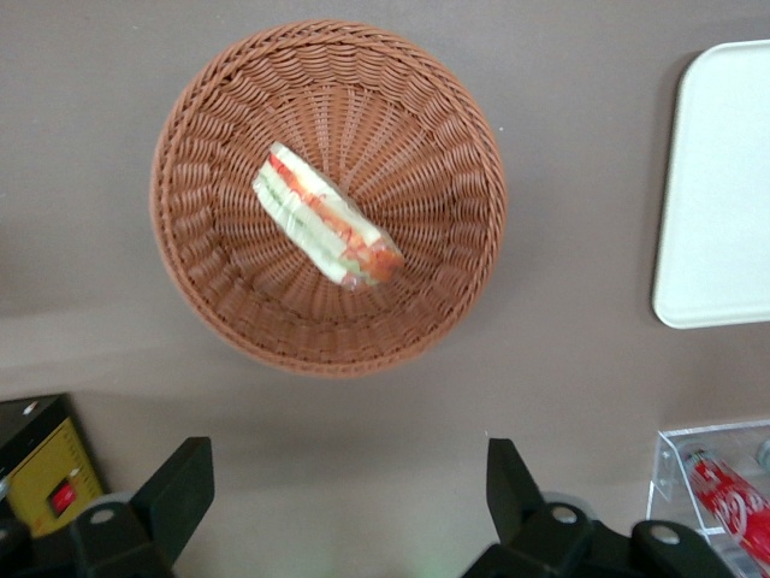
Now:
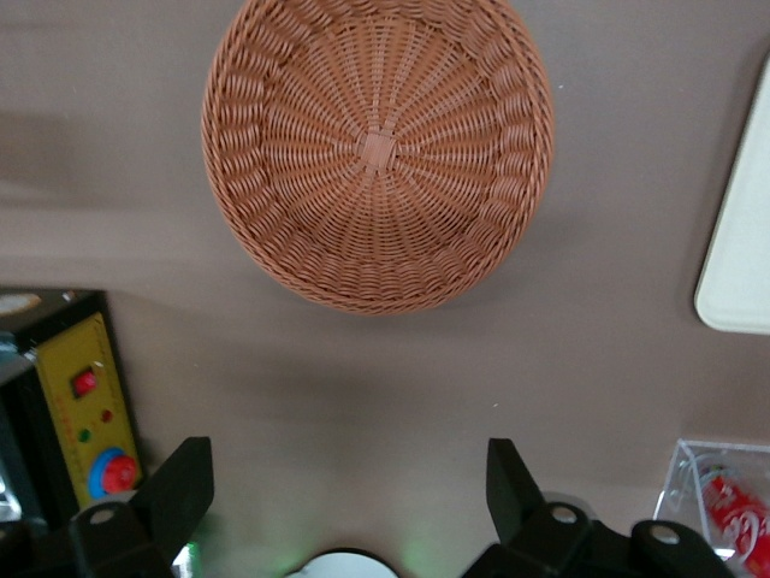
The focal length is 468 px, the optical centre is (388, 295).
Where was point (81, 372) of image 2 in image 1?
[57, 487]
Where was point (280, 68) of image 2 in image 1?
[224, 147]
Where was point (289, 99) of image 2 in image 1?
[237, 176]
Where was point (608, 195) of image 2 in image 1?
[560, 222]
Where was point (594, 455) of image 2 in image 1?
[586, 462]
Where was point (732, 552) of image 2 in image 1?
[724, 530]
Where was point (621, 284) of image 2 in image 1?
[585, 301]
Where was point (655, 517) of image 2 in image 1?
[649, 510]
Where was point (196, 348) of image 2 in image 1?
[177, 433]
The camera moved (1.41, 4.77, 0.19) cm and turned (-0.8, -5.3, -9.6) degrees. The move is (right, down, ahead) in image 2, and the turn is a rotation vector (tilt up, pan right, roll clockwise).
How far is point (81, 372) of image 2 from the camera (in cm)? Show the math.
Same point in image 1: (57, 487)
Lens distortion: small
Corrected for the turn = (57, 487) rotated by (0.8, 5.3, 9.6) degrees = (95, 418)
Parallax in y = 418 - 372 = 46 px
Pixels from centre = 418 - 295 = 123 px
Depth = (focal length × move down - pixels from centre × move ahead) / parallax = (468 × 4.77 - 123 × 0.19) / 46 = (2232.36 - 23.37) / 46 = 2208.99 / 46 = 48.0 cm
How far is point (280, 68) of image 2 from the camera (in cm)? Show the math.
Same point in image 1: (224, 147)
Lens distortion: small
Corrected for the turn = (224, 147) rotated by (0.8, 5.3, 9.6) degrees = (297, 122)
Parallax in y = 122 - 68 = 54 px
Pixels from centre = 122 - 295 = -173 px
Depth = (focal length × move down - pixels from centre × move ahead) / parallax = (468 × 4.77 - (-173) × 0.19) / 54 = (2232.36 - (-32.87)) / 54 = 2265.23 / 54 = 41.9 cm
